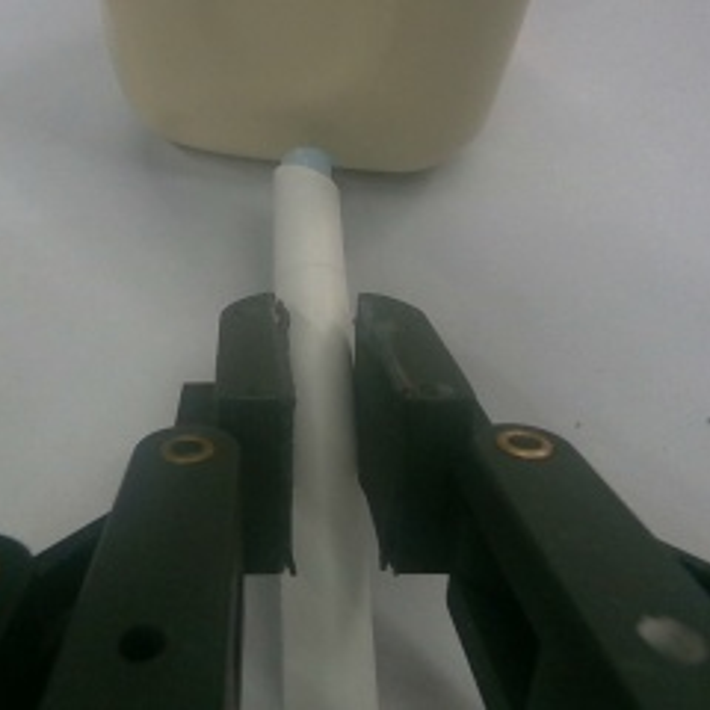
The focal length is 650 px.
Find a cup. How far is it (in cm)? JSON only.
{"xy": [318, 75], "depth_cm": 11.7}
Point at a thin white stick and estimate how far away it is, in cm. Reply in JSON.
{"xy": [312, 252], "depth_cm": 10.7}
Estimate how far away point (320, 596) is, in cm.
8.3
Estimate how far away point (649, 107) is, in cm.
15.6
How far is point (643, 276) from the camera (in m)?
0.132
